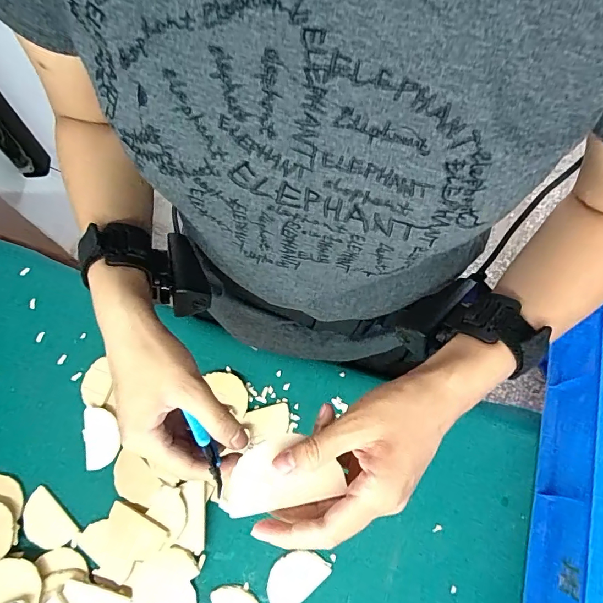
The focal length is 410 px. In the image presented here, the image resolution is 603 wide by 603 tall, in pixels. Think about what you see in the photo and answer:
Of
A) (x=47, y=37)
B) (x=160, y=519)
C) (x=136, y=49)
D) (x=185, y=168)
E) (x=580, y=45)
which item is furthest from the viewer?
(x=160, y=519)

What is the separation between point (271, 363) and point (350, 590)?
25.3 cm

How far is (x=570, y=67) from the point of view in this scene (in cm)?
15.3

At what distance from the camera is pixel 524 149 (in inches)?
7.02

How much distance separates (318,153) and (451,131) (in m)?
0.06

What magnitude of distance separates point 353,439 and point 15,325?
0.50 meters

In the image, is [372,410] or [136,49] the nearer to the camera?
[136,49]

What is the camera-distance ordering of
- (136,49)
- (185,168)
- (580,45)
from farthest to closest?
(185,168) > (136,49) > (580,45)

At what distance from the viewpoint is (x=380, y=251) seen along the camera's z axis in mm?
223

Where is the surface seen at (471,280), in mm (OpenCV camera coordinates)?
(138, -17, 343)

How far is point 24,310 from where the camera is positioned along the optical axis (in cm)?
53.8

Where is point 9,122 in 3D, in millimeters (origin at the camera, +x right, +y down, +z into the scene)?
(-561, -343, 779)

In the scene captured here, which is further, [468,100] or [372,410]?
[372,410]

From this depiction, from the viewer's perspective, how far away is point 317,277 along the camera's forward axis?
0.27m

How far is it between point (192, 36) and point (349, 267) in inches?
5.55

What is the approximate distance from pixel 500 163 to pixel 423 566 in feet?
1.42

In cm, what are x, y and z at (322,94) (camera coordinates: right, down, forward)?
(0.8, -8.5, 17.2)

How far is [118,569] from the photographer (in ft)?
1.40

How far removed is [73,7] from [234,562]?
1.583 ft

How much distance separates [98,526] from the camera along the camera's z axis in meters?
0.45

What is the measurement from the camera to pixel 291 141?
18.7 centimetres

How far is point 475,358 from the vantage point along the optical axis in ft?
0.85

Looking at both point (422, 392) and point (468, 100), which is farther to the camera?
point (422, 392)
